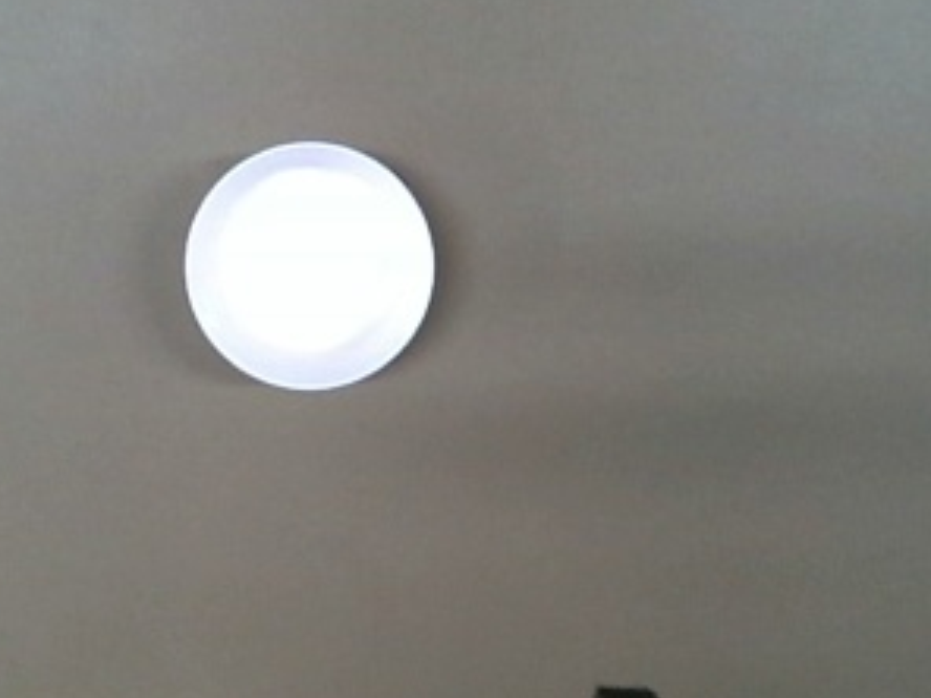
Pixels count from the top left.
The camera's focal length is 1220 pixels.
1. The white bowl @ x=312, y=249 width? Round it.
5 in
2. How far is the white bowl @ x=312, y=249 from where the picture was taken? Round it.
24 in
